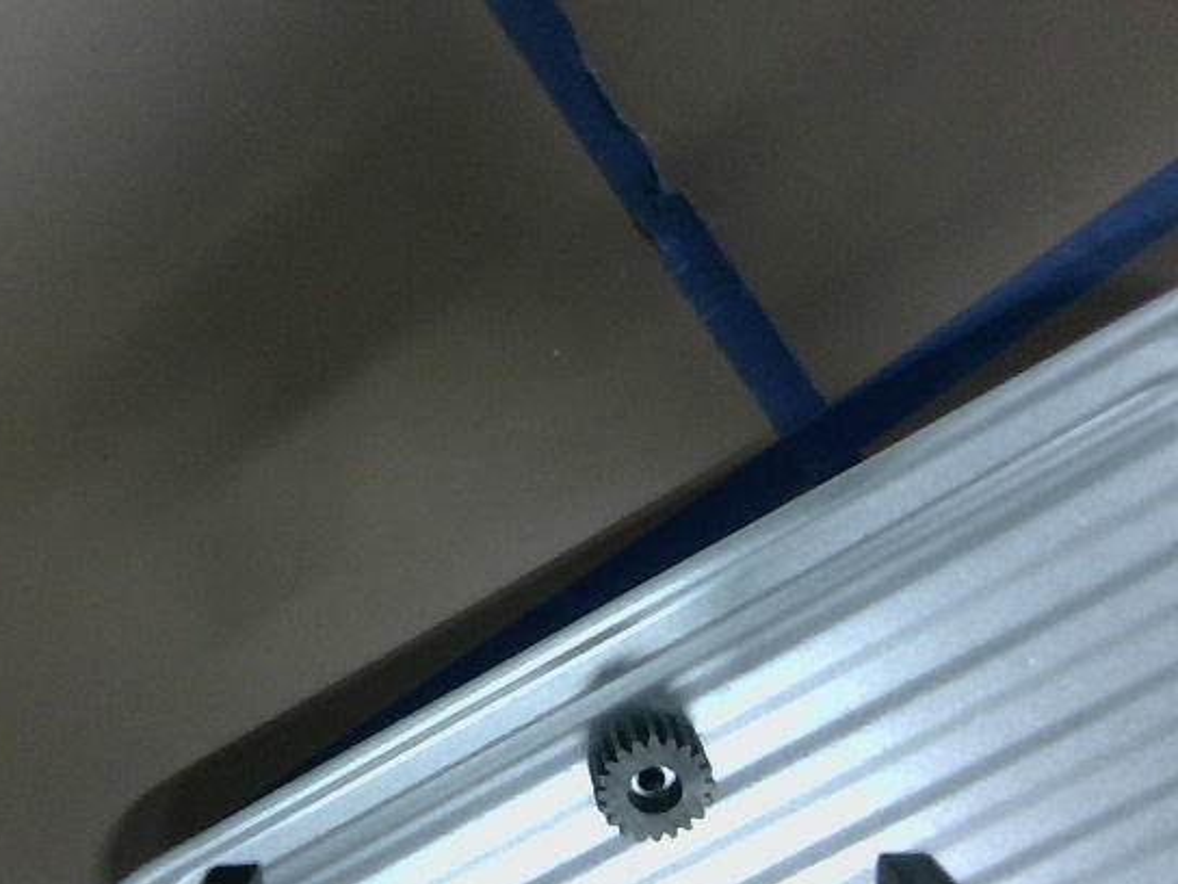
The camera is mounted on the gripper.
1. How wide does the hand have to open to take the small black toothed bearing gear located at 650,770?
2.0 cm
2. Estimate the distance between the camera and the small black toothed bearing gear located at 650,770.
18.3 cm
